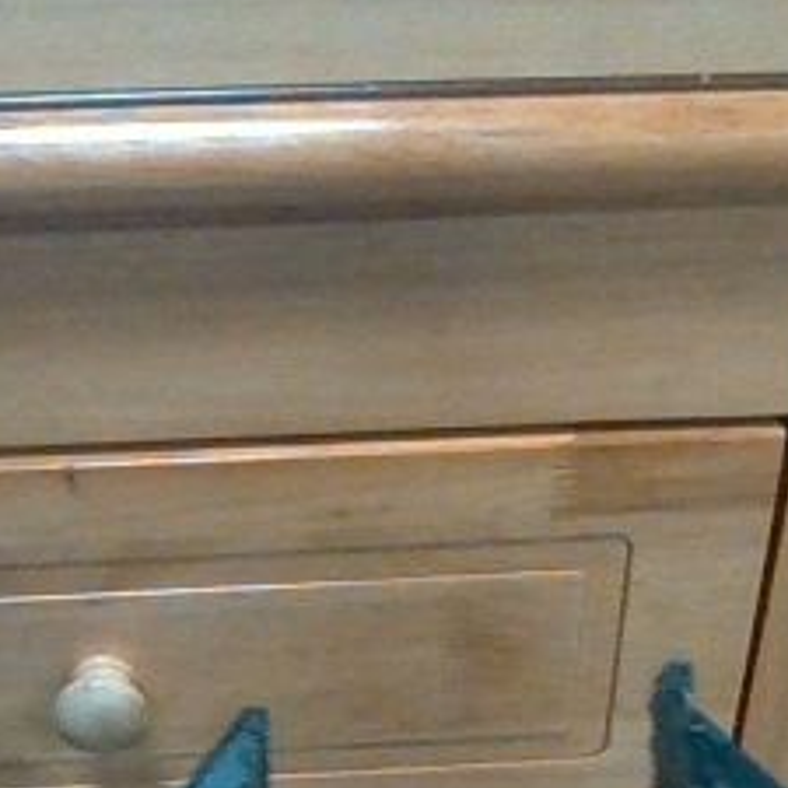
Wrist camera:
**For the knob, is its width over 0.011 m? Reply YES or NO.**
YES

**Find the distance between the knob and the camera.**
approximately 0.377 m

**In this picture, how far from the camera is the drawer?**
approximately 0.382 m

